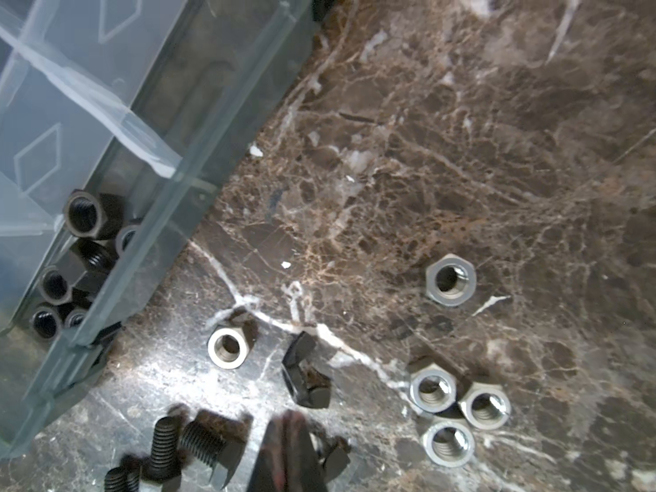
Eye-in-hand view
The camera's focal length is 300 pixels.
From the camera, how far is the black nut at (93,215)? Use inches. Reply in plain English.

Looking through the camera, the black nut at (93,215) is about 6 inches away.

